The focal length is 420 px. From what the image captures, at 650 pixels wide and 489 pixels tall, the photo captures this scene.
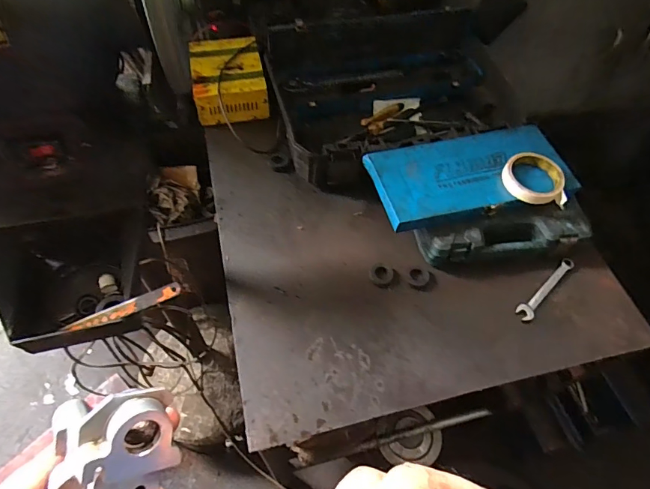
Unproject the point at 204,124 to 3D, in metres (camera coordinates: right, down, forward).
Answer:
(-0.246, -0.245, 0.854)

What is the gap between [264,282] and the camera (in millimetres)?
677

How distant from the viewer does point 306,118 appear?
0.816 meters

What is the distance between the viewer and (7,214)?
0.390 m

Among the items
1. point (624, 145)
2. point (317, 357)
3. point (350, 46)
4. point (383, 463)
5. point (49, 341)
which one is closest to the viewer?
point (49, 341)

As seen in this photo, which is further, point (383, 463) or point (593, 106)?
point (593, 106)

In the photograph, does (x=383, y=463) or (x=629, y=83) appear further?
(x=629, y=83)

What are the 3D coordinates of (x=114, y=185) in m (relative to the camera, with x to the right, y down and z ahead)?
(-0.211, -0.059, 0.419)

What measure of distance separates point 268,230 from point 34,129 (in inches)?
15.76

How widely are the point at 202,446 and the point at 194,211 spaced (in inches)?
26.37

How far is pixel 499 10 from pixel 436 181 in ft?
1.720

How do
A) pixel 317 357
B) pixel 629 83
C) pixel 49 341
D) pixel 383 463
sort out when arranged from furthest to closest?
1. pixel 629 83
2. pixel 383 463
3. pixel 317 357
4. pixel 49 341

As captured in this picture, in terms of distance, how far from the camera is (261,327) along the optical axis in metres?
0.643

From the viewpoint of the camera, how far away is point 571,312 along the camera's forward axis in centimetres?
66.8

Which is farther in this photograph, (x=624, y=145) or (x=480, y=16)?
(x=624, y=145)

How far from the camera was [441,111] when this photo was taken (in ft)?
2.919

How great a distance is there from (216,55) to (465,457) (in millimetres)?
1166

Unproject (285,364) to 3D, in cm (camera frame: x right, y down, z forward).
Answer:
(-5.6, 17.1, 60.2)

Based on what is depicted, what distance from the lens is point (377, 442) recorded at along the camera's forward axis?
1.143 metres

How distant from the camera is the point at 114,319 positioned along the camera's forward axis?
378 mm

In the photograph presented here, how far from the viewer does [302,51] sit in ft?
2.741

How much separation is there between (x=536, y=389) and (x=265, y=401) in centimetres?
85.9

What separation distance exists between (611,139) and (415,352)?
1292 mm
